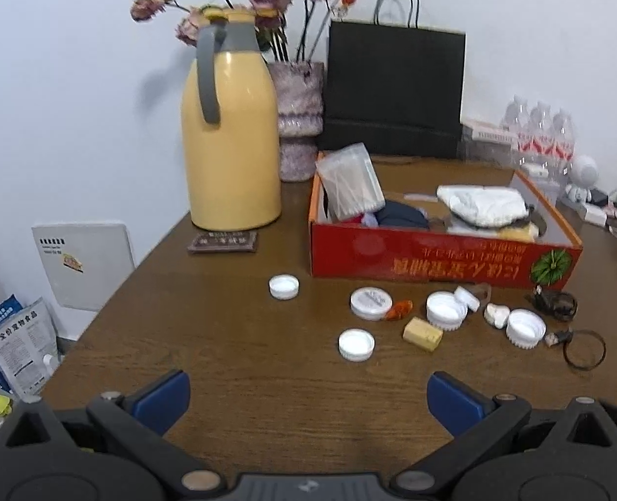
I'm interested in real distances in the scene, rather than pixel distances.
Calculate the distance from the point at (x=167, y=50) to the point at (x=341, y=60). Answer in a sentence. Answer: The distance is about 16.4 in.
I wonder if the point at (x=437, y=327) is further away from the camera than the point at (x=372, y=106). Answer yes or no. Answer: no
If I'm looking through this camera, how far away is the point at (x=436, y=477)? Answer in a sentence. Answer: It's roughly 2.2 in from the lens.
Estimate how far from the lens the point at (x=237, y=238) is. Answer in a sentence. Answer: Its depth is about 18.9 in.
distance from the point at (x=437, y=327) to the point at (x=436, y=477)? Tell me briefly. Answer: About 11.4 in apart.
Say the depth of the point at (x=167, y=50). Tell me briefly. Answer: Close to 28.2 in.
